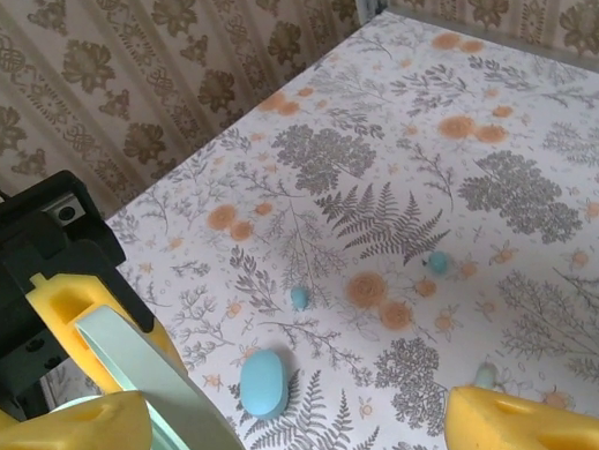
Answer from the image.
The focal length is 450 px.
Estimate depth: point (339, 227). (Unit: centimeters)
about 50 centimeters
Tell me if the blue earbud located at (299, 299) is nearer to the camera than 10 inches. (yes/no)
no
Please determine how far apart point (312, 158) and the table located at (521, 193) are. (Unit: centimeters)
about 25 centimeters
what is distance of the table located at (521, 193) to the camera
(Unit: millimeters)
about 463 millimeters
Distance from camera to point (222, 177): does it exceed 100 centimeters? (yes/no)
no
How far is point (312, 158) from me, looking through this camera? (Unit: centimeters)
about 59 centimeters
